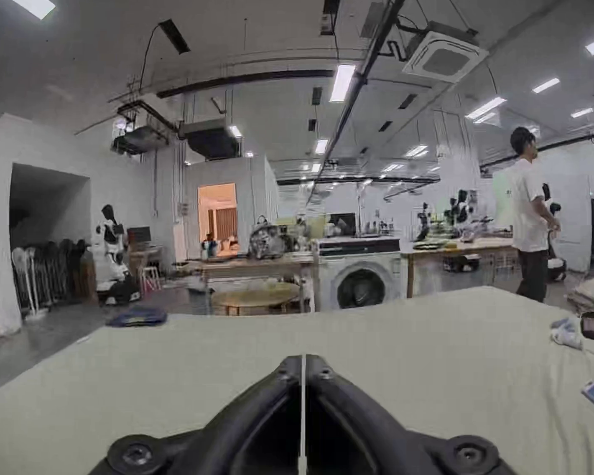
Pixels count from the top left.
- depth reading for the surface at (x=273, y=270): 167 cm
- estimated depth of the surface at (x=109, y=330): 76 cm
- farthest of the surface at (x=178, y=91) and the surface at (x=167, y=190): the surface at (x=167, y=190)
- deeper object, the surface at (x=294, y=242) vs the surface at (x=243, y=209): the surface at (x=243, y=209)
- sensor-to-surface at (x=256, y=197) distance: 658 cm
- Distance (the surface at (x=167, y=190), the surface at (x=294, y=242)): 457 cm
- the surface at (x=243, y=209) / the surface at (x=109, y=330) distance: 597 cm
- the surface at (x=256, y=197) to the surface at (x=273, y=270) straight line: 518 cm
